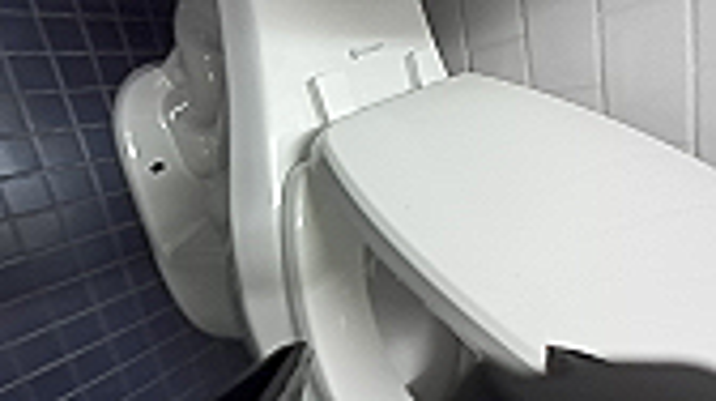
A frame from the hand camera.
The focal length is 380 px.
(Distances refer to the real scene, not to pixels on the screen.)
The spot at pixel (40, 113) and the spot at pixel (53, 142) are 35 mm apart.
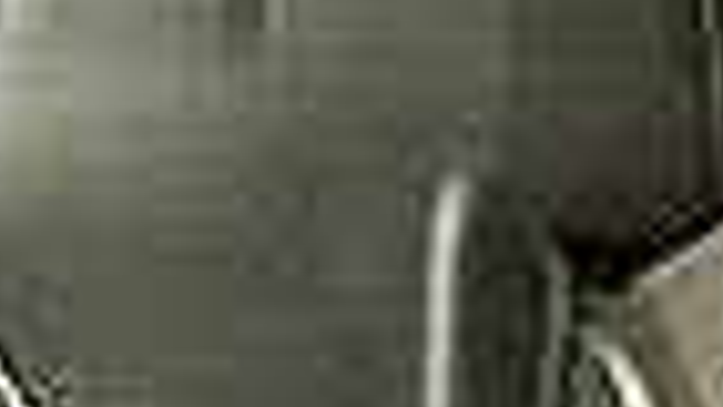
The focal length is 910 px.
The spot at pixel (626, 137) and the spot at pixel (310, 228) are 209 mm apart.
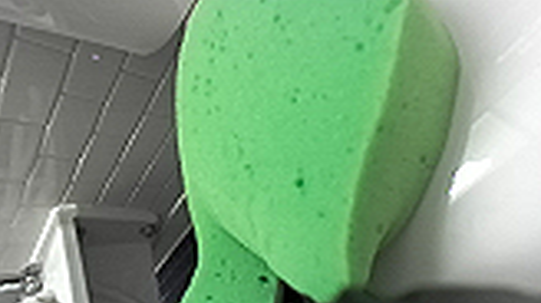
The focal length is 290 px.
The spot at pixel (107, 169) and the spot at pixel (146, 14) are 502 mm apart.
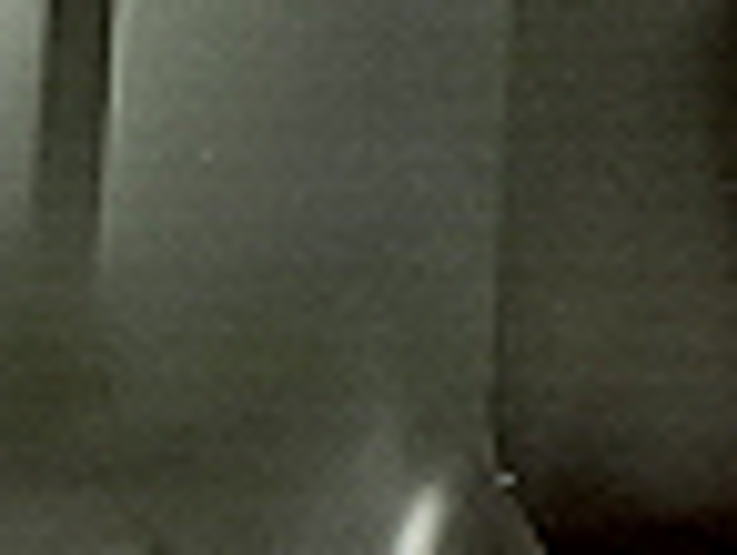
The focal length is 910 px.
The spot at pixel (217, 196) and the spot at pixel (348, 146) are 41 mm apart.
